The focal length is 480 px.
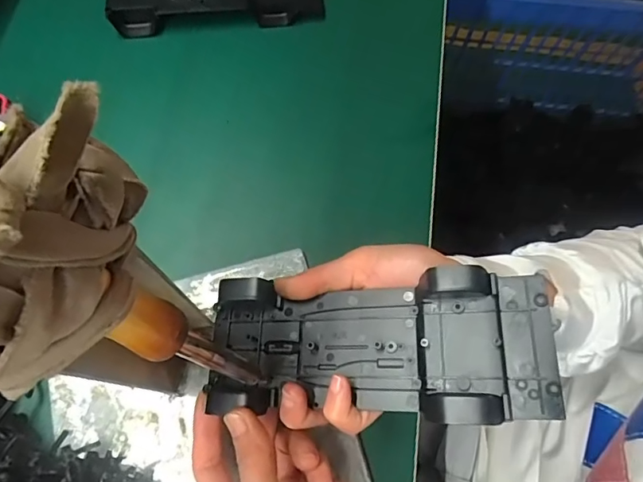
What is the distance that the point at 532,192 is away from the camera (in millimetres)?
1120

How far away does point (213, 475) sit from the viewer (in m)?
0.28

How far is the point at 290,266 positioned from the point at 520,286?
165 mm

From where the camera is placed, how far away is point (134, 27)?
432 millimetres

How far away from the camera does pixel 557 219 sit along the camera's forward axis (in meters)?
1.08

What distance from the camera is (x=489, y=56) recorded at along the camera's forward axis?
1.04 m

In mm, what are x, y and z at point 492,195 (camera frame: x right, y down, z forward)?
(400, -107, 1133)

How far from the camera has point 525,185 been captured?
3.709 feet

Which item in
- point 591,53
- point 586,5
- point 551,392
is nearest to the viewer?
point 551,392

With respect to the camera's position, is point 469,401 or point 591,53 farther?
point 591,53

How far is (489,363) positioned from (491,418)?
28 mm

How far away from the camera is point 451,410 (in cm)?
23.2

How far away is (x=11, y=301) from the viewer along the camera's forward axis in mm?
114

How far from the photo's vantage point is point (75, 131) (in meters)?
0.12

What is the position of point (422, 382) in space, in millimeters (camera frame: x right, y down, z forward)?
(53, 75, 254)

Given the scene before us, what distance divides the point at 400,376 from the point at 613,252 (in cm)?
20.1

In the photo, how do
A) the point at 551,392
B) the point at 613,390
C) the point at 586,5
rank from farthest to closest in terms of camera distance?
the point at 586,5 > the point at 613,390 > the point at 551,392

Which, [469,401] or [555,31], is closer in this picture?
[469,401]

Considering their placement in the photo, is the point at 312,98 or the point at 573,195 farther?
the point at 573,195

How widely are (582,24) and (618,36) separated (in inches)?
4.14

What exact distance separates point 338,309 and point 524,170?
1013 millimetres

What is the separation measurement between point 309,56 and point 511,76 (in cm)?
77.4

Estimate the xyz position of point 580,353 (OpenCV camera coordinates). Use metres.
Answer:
(0.174, 0.076, 0.328)
